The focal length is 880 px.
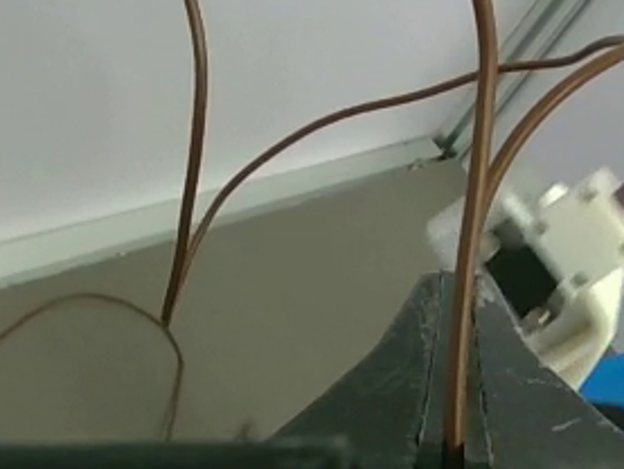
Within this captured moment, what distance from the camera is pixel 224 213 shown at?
0.621 m

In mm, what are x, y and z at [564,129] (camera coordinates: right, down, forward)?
(219, -91, 741)

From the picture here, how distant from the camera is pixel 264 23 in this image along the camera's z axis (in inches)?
20.41

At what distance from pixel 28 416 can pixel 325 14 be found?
0.280 meters

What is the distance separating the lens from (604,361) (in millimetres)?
534

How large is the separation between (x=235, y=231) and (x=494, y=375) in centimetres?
51.5

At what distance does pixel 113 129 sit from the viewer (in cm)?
51.9

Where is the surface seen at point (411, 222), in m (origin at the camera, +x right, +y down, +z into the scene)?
(0.079, -0.010, 0.693)

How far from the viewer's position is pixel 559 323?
0.634ft

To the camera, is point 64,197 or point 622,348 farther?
point 622,348

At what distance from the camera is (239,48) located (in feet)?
1.720

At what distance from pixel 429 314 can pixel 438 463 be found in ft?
0.155

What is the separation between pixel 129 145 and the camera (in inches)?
21.29

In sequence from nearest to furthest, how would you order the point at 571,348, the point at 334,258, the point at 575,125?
1. the point at 571,348
2. the point at 334,258
3. the point at 575,125

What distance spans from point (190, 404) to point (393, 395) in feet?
1.407

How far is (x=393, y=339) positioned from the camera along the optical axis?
0.112 m

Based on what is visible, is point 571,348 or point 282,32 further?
point 282,32
